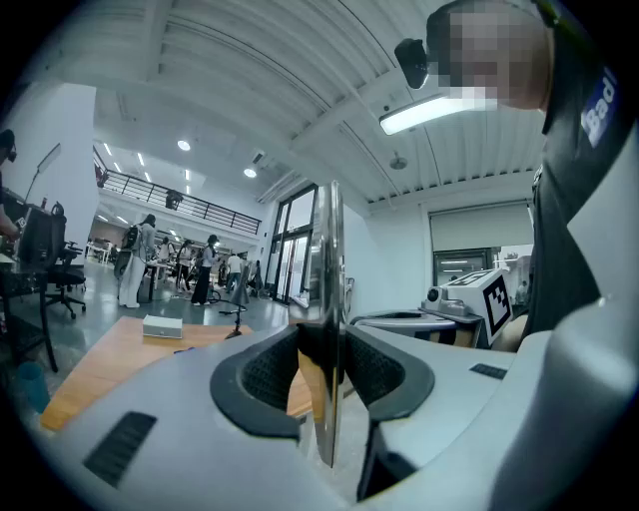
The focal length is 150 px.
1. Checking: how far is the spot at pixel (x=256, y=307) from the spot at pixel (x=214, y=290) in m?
1.17 m
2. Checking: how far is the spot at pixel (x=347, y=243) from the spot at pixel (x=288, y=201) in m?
3.52 m
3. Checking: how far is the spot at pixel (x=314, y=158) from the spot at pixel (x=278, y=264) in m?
3.88 m
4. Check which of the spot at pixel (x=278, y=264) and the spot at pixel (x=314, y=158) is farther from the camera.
the spot at pixel (x=278, y=264)
